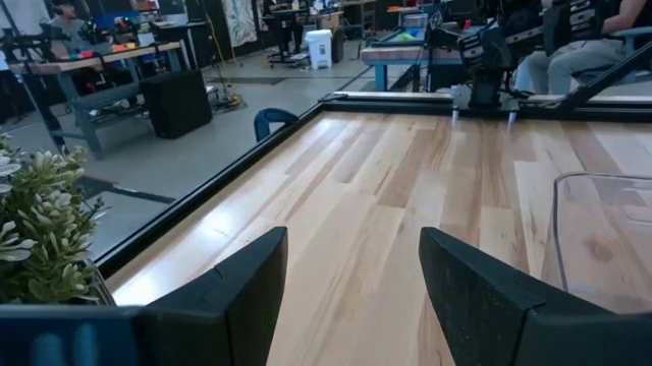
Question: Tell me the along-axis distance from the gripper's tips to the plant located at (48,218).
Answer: approximately 3.3 centimetres

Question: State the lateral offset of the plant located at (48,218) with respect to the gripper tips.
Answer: left: 13.3 centimetres

